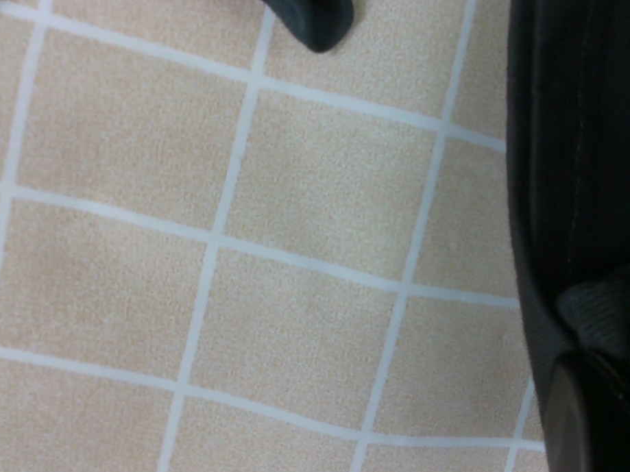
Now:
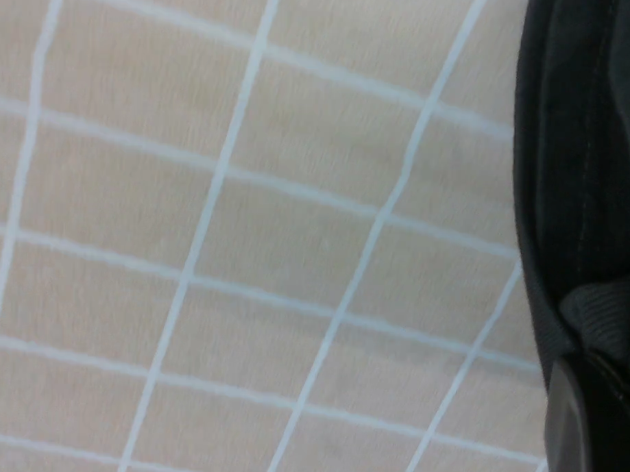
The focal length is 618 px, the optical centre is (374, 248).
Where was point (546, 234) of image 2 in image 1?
moved
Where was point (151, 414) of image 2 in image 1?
out of view
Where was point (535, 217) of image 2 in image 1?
moved
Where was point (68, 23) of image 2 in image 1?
out of view
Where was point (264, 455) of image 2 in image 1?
out of view
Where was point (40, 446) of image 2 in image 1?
out of view
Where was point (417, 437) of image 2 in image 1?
out of view
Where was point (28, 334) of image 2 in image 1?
out of view
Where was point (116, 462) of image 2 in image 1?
out of view
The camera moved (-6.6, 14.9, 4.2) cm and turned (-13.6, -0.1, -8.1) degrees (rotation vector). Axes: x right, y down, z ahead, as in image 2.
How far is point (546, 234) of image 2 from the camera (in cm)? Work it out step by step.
Match in image 1: it moved, so can't triangulate
Depth by eye ~ 16.4 cm
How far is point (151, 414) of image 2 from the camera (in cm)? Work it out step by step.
Match in image 1: out of view, so can't triangulate
Depth by eye ~ 20.2 cm
